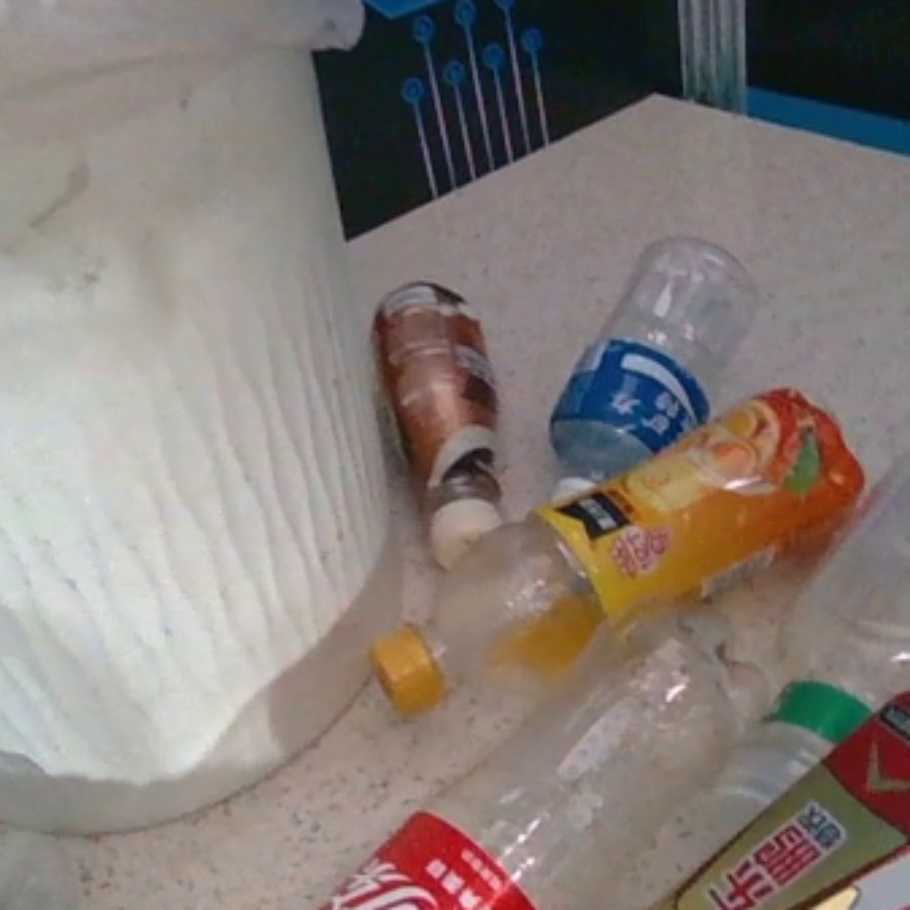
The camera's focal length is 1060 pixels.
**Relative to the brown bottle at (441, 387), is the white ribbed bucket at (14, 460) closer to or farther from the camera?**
Closer.

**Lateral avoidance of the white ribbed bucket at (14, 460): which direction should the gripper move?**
Right.

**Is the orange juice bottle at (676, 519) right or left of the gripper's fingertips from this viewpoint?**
Right.

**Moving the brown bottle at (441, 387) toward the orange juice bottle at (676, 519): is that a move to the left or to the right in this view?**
Right.

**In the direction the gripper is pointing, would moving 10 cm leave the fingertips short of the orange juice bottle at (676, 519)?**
Yep.

